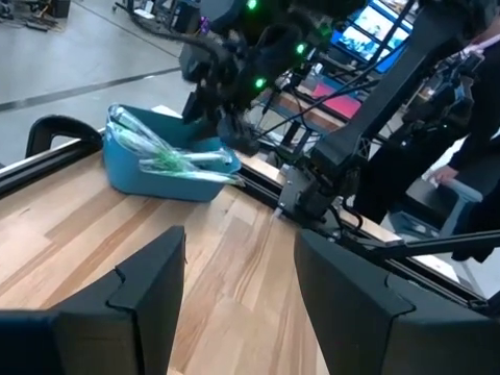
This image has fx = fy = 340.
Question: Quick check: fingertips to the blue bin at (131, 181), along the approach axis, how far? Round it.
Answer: About 35 cm

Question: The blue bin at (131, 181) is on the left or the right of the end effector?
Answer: Left

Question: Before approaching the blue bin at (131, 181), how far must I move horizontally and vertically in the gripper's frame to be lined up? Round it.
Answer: Left by 12 cm, down by 9 cm

